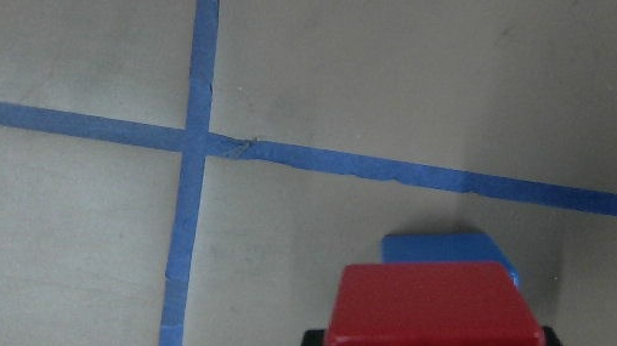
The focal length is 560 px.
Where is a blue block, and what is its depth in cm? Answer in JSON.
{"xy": [473, 245], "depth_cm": 23.7}
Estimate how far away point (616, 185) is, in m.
0.250
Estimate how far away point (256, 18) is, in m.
0.235
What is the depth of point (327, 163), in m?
0.244
